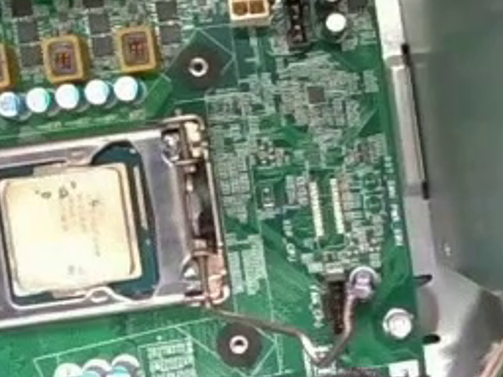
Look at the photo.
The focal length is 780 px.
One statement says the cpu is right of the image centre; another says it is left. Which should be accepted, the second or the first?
the second

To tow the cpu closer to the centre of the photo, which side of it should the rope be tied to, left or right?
right

